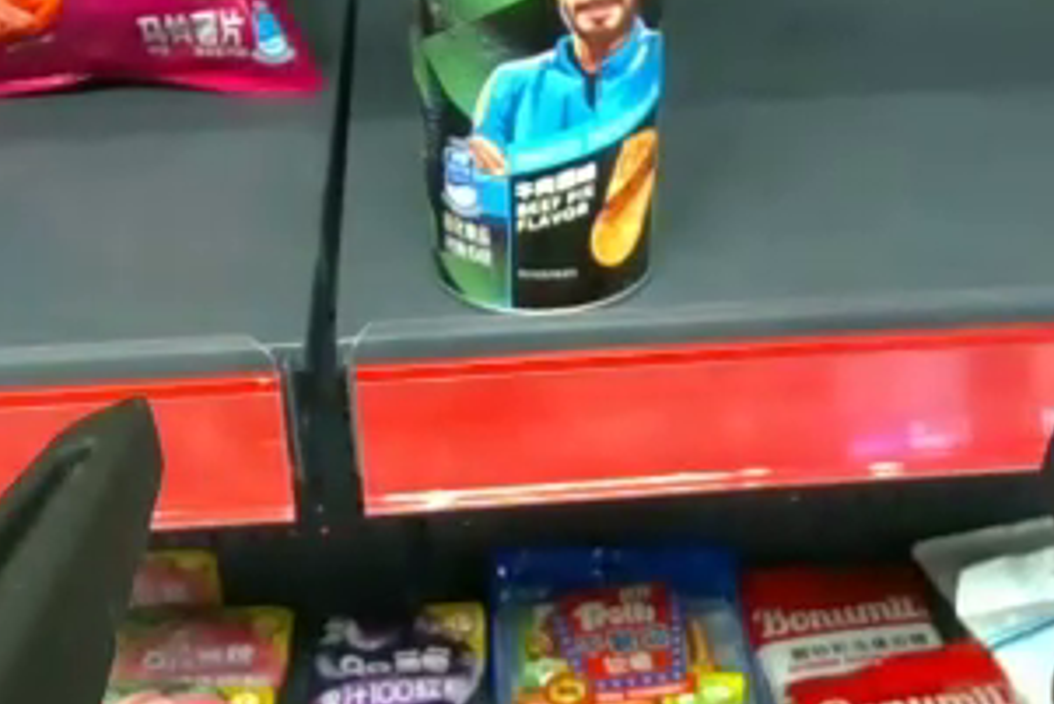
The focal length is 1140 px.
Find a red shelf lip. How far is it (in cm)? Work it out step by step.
Position in the image: (646, 422)
Edge pixels: (998, 326), (1006, 469)
Size in the image = √((1006 - 998)² + (469 - 326)²) = 143 px
True size ≈ 3.9 cm
Depth = focal length · true size / size in the image = 1140 · 3.9 / 143 = 31.1 cm
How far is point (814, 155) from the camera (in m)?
0.38
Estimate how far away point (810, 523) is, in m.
0.78
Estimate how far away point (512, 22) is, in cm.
25.8
